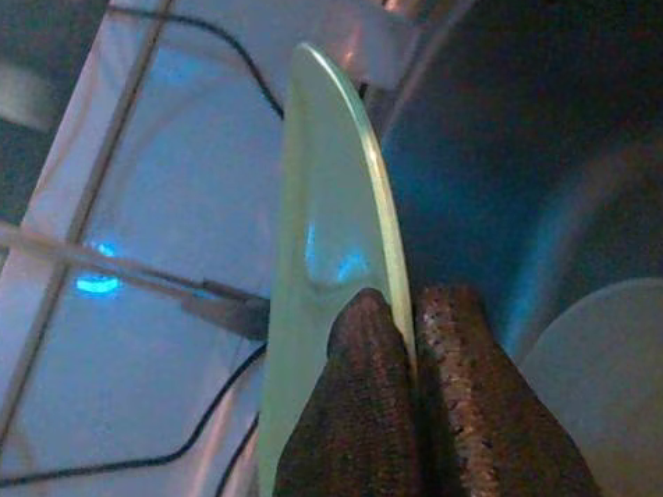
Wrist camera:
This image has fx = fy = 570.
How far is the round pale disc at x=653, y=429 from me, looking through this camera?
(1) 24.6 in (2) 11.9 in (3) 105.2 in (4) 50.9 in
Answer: 2
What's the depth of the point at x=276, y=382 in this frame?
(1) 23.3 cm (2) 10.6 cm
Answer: 1
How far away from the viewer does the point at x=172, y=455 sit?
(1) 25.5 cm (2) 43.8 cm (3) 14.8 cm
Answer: 2
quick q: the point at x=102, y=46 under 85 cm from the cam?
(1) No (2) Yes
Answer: 2
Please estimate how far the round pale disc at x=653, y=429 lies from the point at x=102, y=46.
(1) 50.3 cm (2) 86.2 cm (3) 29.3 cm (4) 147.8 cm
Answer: 1
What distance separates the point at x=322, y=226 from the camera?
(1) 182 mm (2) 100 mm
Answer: 1
